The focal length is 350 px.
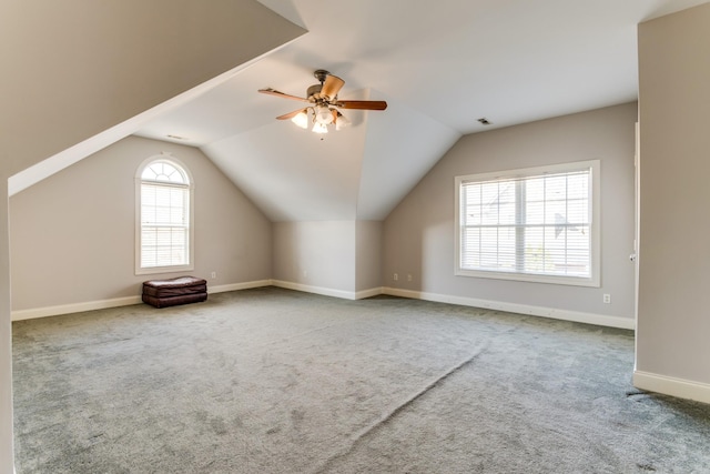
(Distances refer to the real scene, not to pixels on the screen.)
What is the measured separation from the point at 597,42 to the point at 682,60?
0.66 metres

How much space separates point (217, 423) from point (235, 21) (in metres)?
2.63

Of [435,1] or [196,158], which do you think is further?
[196,158]

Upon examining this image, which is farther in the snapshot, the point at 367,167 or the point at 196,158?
the point at 196,158

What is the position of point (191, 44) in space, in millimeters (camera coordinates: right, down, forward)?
(-1025, -1202, 2209)

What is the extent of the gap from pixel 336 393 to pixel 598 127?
15.1 feet

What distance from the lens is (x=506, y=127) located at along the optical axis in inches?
208

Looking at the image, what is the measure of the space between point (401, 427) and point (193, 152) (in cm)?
612

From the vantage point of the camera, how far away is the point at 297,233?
733cm

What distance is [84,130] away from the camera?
5.95 ft

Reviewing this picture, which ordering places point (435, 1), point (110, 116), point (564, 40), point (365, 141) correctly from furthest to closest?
point (365, 141) → point (564, 40) → point (435, 1) → point (110, 116)

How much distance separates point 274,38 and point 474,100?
105 inches

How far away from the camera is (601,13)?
2.65 meters

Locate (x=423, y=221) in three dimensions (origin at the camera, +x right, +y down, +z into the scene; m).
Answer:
(1.20, -0.27, 6.21)

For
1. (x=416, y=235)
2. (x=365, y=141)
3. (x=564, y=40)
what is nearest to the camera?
(x=564, y=40)

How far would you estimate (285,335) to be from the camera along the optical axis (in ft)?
13.5

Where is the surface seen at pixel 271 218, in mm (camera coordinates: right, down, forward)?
(-1844, -415, 7766)

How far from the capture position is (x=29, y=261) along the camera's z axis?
15.7 feet

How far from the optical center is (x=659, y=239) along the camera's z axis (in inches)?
105

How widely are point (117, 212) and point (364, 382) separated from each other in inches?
196

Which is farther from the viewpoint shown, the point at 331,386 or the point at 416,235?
the point at 416,235

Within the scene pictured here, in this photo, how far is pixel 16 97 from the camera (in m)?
1.58

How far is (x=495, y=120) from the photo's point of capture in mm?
5012
